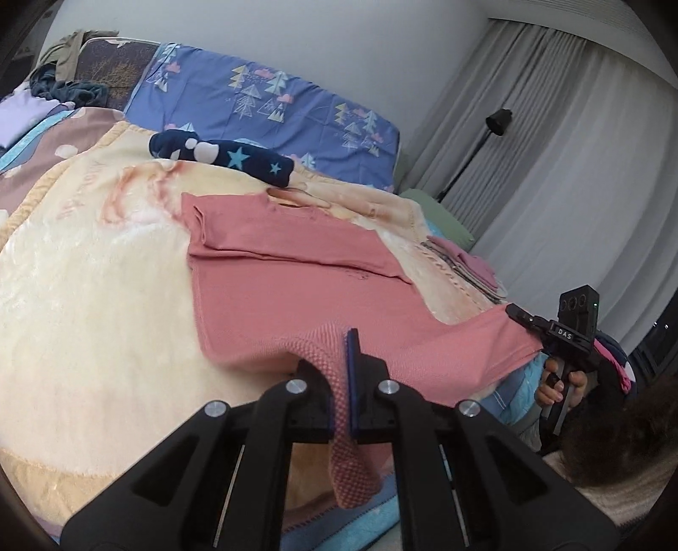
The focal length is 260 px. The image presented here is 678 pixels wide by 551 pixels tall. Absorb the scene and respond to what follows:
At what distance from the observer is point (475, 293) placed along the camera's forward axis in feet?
2.009

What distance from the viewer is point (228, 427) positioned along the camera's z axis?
64 mm

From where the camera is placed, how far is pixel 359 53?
114.4cm

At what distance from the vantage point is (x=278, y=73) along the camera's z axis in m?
0.983

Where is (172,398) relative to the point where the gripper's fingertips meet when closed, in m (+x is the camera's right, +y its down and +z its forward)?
(-0.129, 0.066, 0.022)

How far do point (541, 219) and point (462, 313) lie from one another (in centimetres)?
97.4

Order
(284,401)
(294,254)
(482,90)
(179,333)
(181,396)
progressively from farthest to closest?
(482,90) → (294,254) → (179,333) → (181,396) → (284,401)

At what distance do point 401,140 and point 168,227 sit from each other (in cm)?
180.2

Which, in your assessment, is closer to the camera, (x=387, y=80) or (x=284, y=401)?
(x=284, y=401)

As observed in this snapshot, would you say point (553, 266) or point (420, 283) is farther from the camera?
point (553, 266)

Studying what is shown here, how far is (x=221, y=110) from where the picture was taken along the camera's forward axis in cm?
91.3

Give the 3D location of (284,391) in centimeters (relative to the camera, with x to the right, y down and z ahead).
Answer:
(-1.8, 4.1, 7.8)

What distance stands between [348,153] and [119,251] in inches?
50.46

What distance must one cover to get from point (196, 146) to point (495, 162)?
146.6 centimetres

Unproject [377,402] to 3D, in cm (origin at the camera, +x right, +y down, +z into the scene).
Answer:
(1.3, 4.5, 7.8)

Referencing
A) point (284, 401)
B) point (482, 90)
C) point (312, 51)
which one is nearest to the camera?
point (284, 401)

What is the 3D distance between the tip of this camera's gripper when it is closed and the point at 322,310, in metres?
0.191

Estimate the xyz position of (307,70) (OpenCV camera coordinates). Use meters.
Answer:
(-0.173, -1.080, 1.112)

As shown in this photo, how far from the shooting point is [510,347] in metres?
0.251

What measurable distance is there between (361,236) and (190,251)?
35.6 cm

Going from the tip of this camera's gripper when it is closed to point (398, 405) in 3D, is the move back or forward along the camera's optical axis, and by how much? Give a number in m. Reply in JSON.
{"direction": "back", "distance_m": 0.058}

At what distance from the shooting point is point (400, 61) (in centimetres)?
125.9

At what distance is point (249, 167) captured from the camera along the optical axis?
546 millimetres

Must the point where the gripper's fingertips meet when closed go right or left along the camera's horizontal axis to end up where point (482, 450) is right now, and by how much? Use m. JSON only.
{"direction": "right", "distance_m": 0.039}

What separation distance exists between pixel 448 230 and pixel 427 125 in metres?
0.971

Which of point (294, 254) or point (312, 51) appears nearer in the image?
point (294, 254)

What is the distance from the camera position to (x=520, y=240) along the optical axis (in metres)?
1.110
